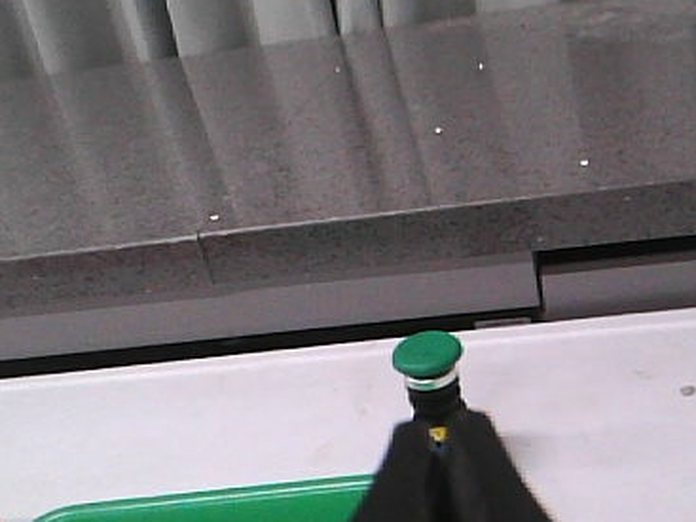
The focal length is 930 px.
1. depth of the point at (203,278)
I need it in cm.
Approx. 66.6 cm.
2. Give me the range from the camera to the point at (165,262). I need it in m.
Approx. 0.667 m.
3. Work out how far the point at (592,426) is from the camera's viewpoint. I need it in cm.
Approx. 51.8 cm.
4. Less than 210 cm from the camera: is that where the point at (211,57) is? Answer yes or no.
Yes.
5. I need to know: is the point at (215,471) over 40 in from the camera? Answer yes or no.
No.
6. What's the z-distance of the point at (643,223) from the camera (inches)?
Approx. 22.6 in.
